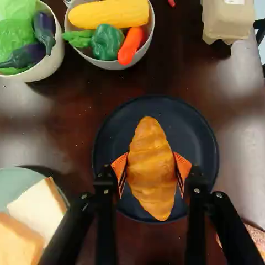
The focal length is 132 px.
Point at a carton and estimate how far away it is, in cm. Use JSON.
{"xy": [228, 22], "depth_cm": 24.7}
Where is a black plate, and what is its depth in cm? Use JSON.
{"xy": [190, 132], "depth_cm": 28.3}
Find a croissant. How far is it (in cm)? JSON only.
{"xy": [151, 166], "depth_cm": 15.3}
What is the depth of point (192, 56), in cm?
30.2
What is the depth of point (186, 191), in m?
0.13
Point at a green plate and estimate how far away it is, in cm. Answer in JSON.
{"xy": [2, 185], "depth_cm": 26.3}
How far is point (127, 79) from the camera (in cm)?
29.5
